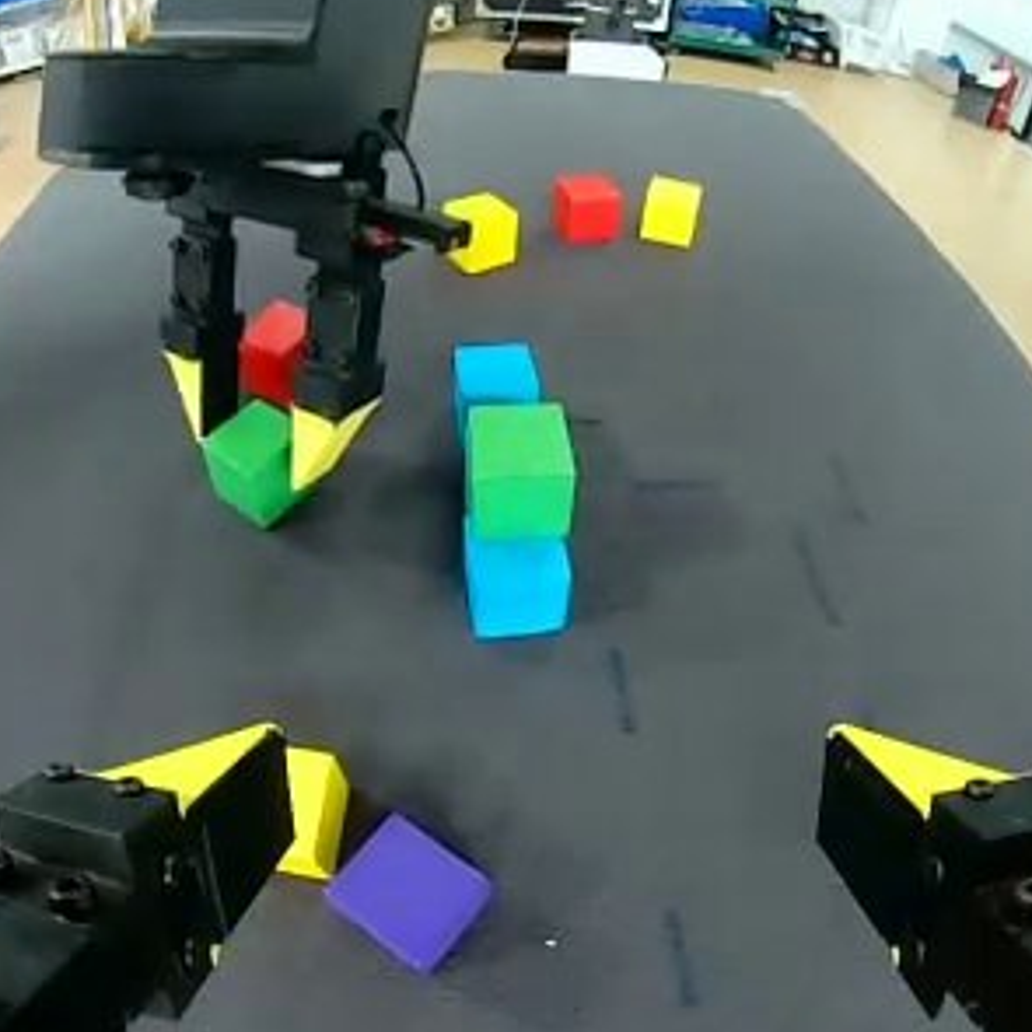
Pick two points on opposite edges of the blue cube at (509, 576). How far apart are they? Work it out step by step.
Real size ≈ 3.1 cm
Edge pixels: (466, 580), (568, 572)
Apparent size = √((568 - 466)² + (580 - 572)²) = 102 px
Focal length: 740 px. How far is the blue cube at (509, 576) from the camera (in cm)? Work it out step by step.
Distance = focal length × real size / apparent size = 740 × 3.1 / 102 = 22.5 cm
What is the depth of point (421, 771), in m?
0.205
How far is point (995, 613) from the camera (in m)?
0.267
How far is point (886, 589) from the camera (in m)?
0.271
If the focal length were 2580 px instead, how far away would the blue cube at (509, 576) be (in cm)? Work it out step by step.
Distance = focal length × real size / apparent size = 2580 × 3.1 / 102 = 78.4 cm
